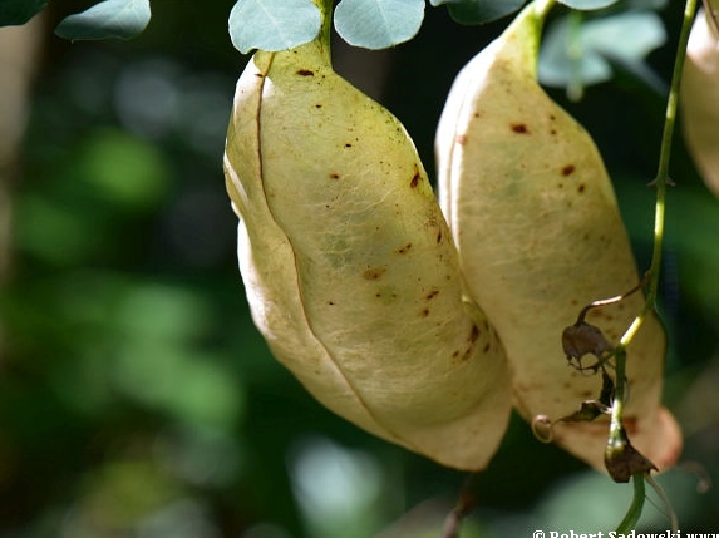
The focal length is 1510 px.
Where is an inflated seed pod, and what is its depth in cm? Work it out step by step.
Position in the image: (356, 261)
Opposite edges: (259, 54), (462, 468)
Span in pixels = √((462 − 259)² + (468 − 54)²) = 461 px
Actual span ≈ 6.2 cm
Distance = focal length × actual span ÷ span in pixels = 1510 × 6.2 ÷ 461 = 20.3 cm
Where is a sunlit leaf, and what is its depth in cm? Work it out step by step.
Position in the image: (108, 20)
Opposite edges: (54, 31), (149, 10)
Span in pixels = √((149 − 54)² + (31 − 10)²) = 97 px
Actual span ≈ 1.3 cm
Distance = focal length × actual span ÷ span in pixels = 1510 × 1.3 ÷ 97 = 20.2 cm
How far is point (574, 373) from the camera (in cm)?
22.6
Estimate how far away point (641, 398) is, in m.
0.23
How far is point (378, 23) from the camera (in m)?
0.20
